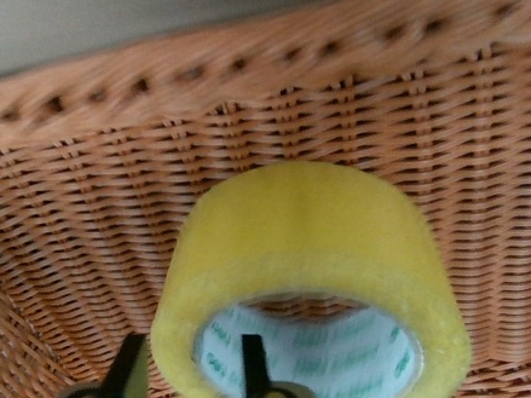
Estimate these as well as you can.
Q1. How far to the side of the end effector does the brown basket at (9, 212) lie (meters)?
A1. 0.082 m left

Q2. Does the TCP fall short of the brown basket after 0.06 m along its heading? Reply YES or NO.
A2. NO

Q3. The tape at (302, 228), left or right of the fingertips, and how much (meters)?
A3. 0.035 m right

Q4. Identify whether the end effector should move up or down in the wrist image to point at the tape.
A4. Up

